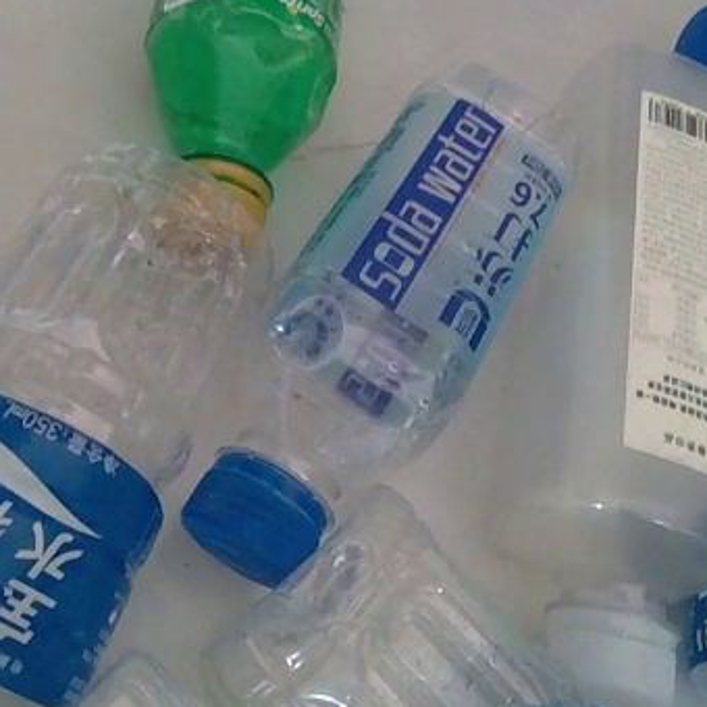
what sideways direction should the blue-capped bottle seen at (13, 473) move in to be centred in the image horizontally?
right

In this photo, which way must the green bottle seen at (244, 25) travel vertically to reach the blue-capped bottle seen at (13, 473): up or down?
down

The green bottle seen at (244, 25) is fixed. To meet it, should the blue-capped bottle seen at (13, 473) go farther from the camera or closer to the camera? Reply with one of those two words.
farther

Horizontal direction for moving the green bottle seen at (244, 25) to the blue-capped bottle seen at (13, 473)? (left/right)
left

